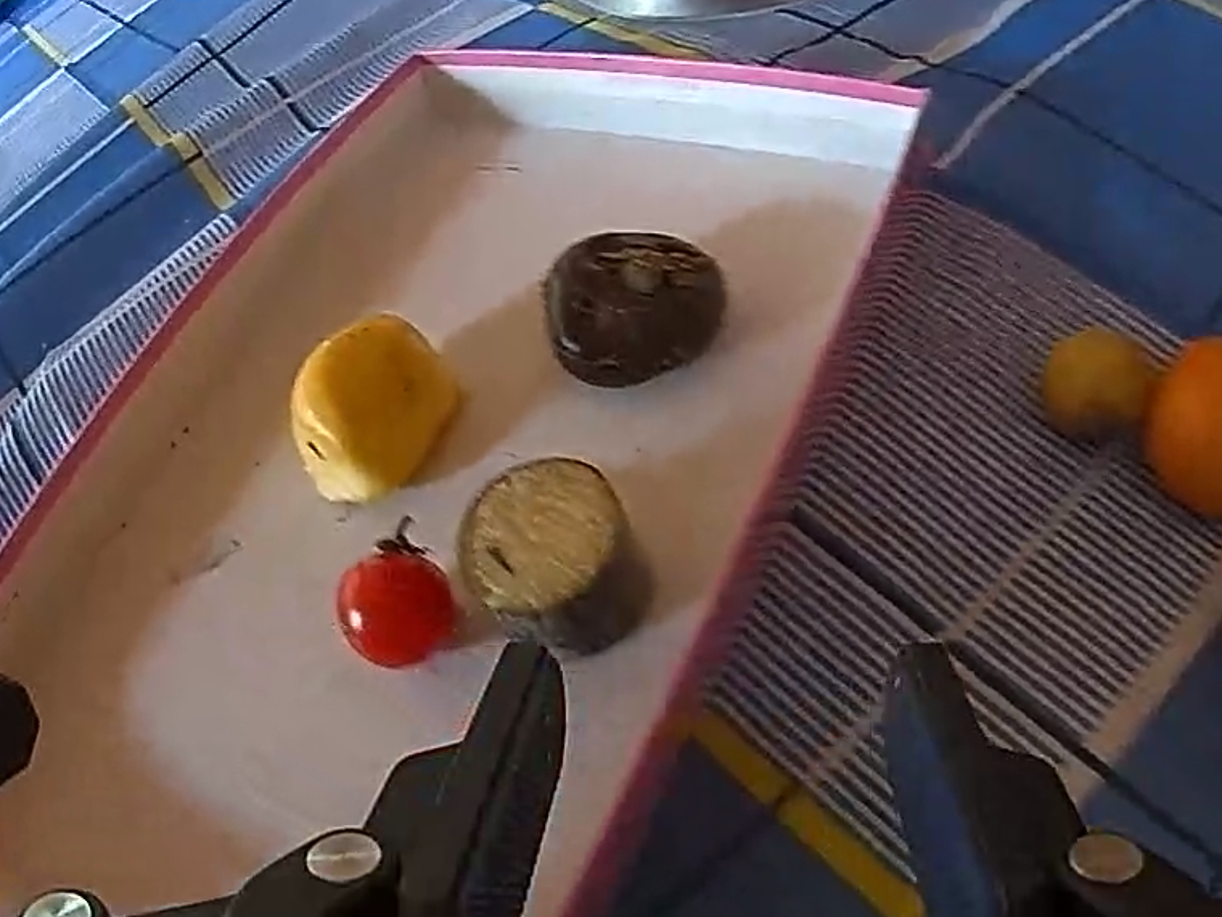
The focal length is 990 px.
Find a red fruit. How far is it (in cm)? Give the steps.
Pixel: (389, 605)
Endpoints: (360, 560), (435, 650)
Apparent size = √((435 − 360)² + (650 − 560)²) = 117 px
Real size ≈ 2.5 cm
Distance from the camera = focal length × real size ÷ apparent size = 990 × 2.5 ÷ 117 = 21.2 cm
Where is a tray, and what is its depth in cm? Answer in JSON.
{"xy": [158, 599], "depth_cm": 23.1}
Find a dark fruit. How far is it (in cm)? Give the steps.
Pixel: (631, 301)
Endpoints: (545, 309), (724, 309)
Apparent size = 724 − 545 = 179 px
Real size ≈ 4.4 cm
Distance from the camera = focal length × real size ÷ apparent size = 990 × 4.4 ÷ 179 = 24.3 cm
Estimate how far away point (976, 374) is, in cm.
24.0
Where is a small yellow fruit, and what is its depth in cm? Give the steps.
Pixel: (1095, 380)
Endpoints: (1078, 439), (1114, 332)
Apparent size = √((1114 − 1078)² + (439 − 332)²) = 113 px
Real size ≈ 2.6 cm
Distance from the camera = focal length × real size ÷ apparent size = 990 × 2.6 ÷ 113 = 22.8 cm
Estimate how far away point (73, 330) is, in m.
0.317
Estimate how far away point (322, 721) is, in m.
0.204
